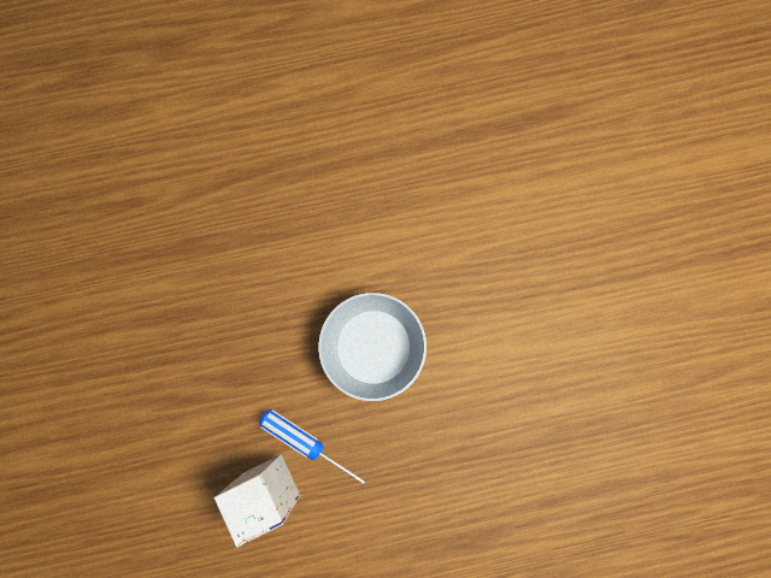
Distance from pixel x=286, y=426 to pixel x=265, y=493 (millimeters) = 107
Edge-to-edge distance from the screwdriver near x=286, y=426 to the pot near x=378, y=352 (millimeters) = 67
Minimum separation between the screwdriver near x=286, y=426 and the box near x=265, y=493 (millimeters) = 14
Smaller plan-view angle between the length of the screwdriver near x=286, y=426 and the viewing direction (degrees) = 58
